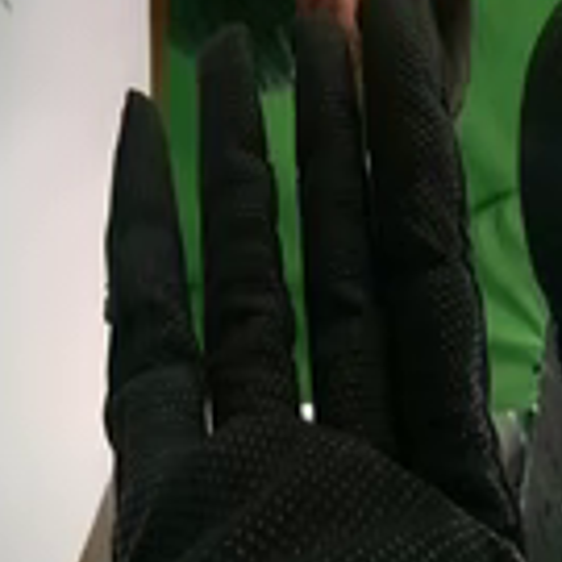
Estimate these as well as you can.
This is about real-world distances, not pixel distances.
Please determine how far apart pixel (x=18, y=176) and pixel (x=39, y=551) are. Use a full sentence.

Pixel (x=18, y=176) and pixel (x=39, y=551) are 12.0 cm apart.

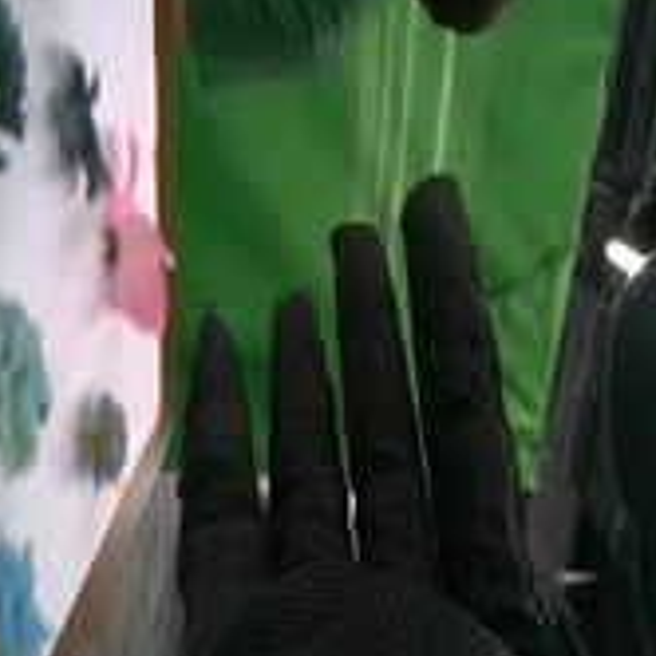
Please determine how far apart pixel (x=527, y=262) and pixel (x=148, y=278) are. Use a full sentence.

Pixel (x=527, y=262) and pixel (x=148, y=278) are 135.6 cm apart.

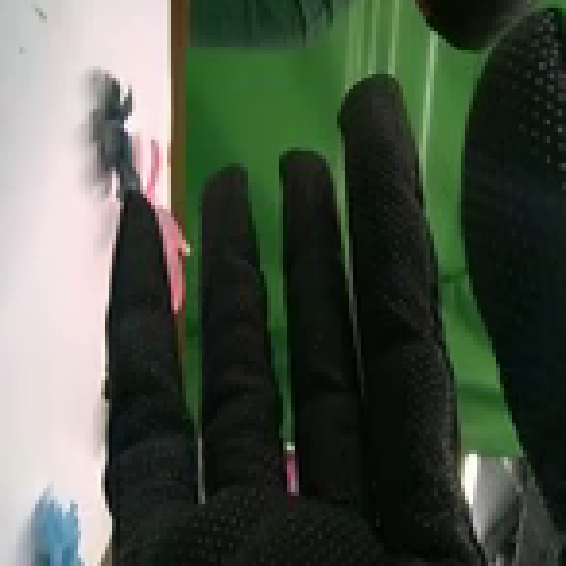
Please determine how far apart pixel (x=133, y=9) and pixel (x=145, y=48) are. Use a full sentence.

Pixel (x=133, y=9) and pixel (x=145, y=48) are 2.5 cm apart.

